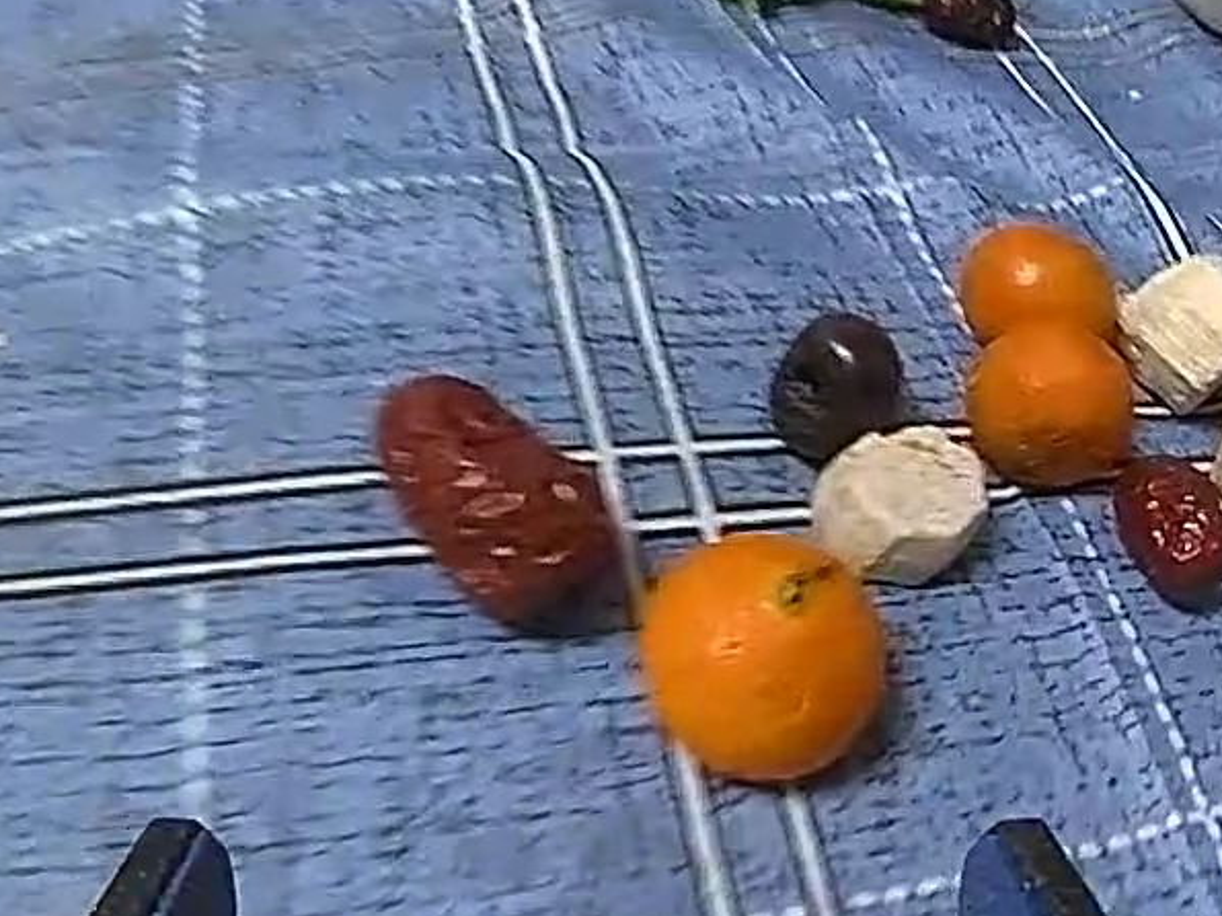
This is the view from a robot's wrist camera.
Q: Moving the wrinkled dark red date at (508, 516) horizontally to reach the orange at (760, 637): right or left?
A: right
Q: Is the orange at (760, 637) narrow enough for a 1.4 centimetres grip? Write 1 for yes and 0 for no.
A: 0
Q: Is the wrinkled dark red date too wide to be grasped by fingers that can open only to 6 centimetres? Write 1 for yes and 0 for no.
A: 0
